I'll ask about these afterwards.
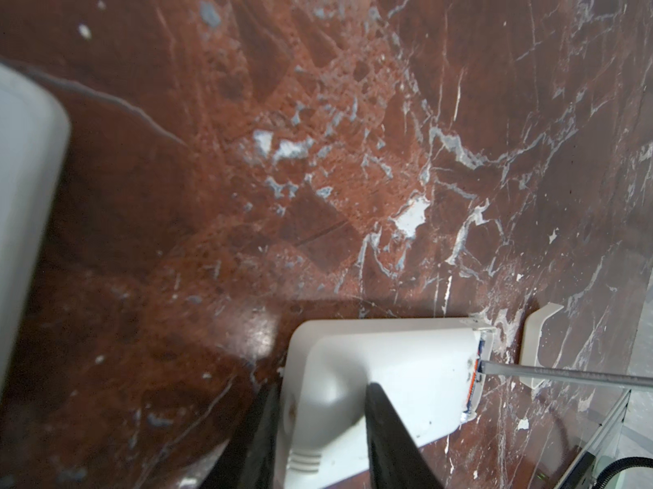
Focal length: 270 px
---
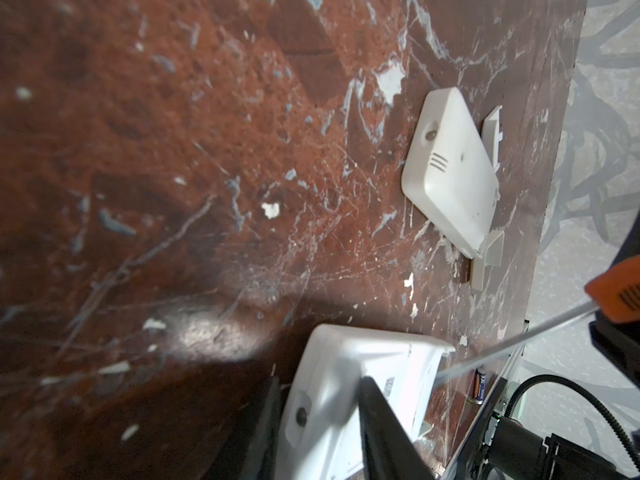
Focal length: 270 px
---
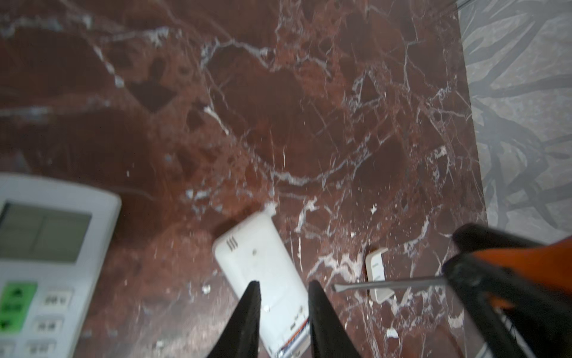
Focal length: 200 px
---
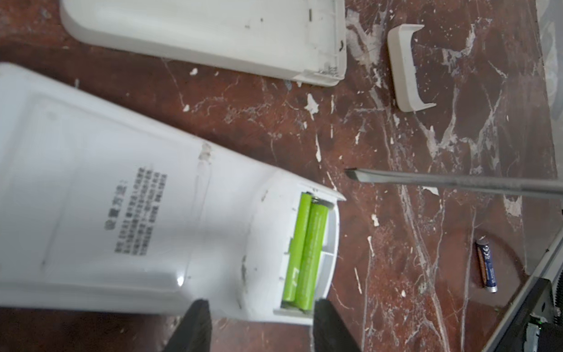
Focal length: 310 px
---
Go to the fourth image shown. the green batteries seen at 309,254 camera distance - 14.2 centimetres.
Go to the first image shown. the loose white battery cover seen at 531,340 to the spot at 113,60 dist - 26.1 centimetres.
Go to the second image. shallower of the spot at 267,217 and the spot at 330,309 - The spot at 267,217.
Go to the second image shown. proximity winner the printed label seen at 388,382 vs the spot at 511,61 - The printed label seen at 388,382.
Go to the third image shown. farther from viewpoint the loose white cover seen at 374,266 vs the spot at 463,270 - The loose white cover seen at 374,266.
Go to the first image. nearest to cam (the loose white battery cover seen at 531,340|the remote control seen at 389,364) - The remote control.
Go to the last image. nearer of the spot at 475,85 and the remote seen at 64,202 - The remote seen at 64,202.
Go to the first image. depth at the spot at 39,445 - 6.4 centimetres.
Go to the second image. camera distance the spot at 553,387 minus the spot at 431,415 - 36.1 centimetres.
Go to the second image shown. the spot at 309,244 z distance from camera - 9.8 centimetres.
